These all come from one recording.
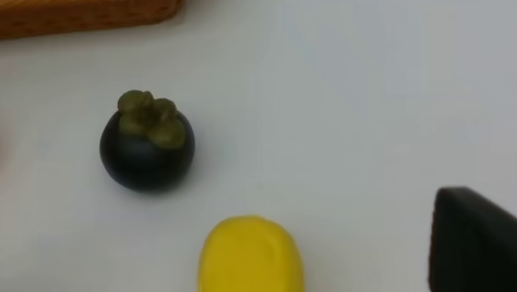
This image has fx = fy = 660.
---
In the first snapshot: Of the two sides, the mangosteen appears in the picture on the left.
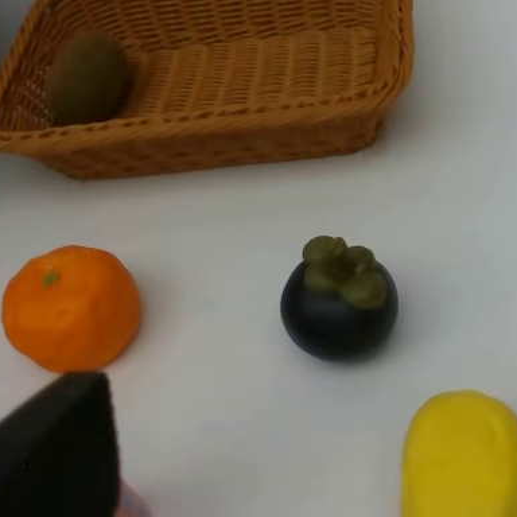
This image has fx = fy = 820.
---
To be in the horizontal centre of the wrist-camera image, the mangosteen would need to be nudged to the left.
